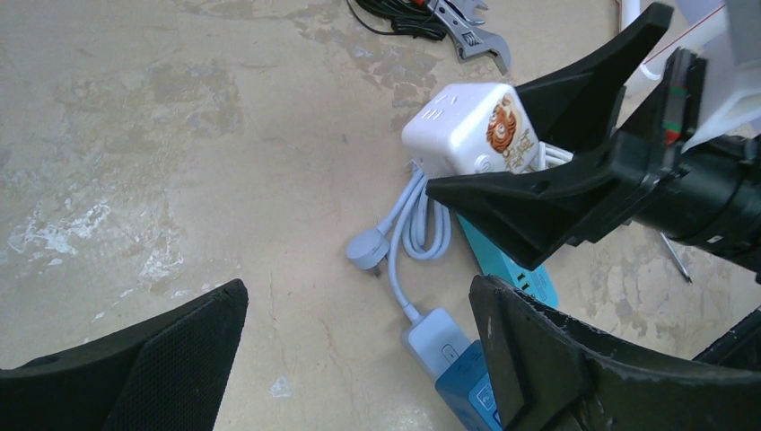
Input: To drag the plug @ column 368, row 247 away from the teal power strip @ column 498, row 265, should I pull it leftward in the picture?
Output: yes
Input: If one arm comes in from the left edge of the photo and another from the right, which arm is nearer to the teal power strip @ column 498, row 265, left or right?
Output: right
